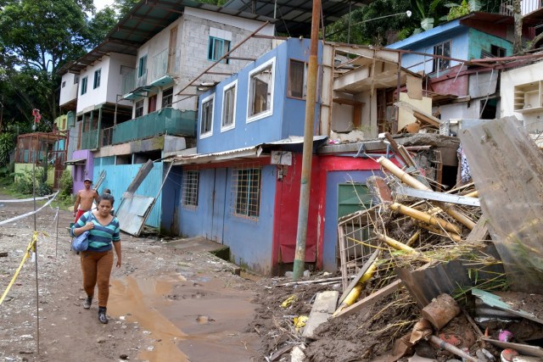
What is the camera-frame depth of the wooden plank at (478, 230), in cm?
388.9
